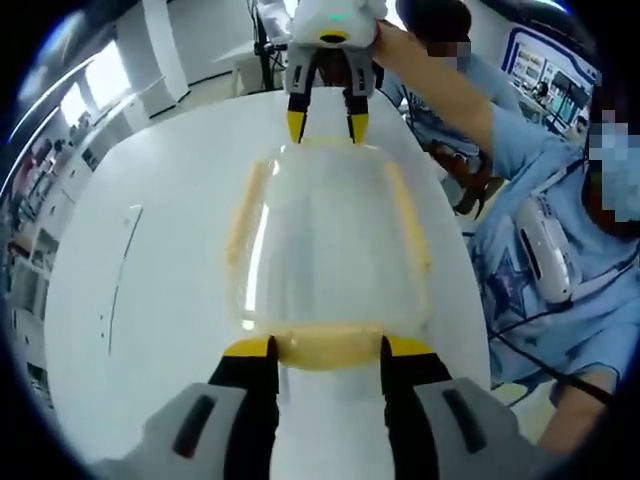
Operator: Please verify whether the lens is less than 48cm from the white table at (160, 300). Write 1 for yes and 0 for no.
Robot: 1
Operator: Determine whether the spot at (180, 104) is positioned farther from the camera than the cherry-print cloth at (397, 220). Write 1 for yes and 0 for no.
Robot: cherry-print cloth not found
